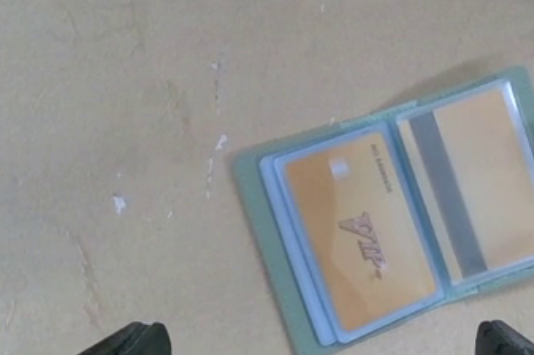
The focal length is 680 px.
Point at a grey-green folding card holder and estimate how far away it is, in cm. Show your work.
Pixel: (431, 137)
Opposite edges: (389, 110), (454, 300)
Span in the image = sqrt((454 - 389)**2 + (300 - 110)**2) = 201 px
Real span ~ 10.2 cm
Depth = focal length * real span / span in the image = 680 * 10.2 / 201 = 34.5 cm
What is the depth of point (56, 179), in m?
0.295
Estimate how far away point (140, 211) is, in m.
0.306
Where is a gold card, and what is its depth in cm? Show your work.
Pixel: (343, 179)
Opposite edges: (330, 147), (393, 313)
Span in the image = sqrt((393 - 330)**2 + (313 - 147)**2) = 178 px
Real span ~ 8.6 cm
Depth = focal length * real span / span in the image = 680 * 8.6 / 178 = 32.9 cm
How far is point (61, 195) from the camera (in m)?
0.295
